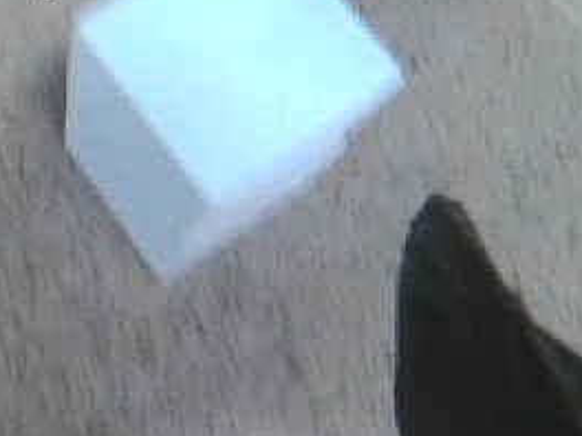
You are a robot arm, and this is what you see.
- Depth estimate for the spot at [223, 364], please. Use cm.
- 36.2 centimetres
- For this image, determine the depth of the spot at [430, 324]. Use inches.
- 4.4 inches
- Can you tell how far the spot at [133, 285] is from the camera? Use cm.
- 36.1 centimetres
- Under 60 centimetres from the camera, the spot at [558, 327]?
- Yep
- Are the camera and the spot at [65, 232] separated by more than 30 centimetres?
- Yep
